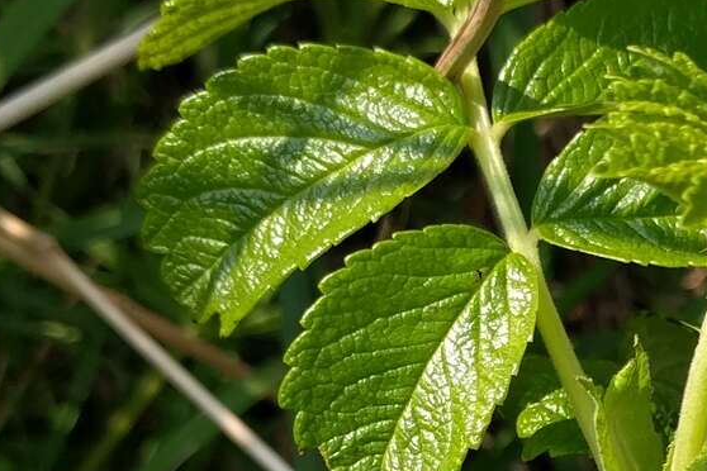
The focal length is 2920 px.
- point-to-point distance the dark green leaf at column 290, row 167–the surface at column 247, row 179 (meters): 0.005
- depth reading for the dark green leaf at column 290, row 167 (meters): 0.311
- camera-to-surface at column 283, row 98 distance (meters): 0.310
- the surface at column 247, row 179 camera depth (meters): 0.310
- Euclidean the surface at column 417, row 424–the surface at column 283, row 98 (meters): 0.039
- distance camera to the surface at column 417, row 424 (meters): 0.301
- the surface at column 423, row 94 range from camera (meters): 0.310
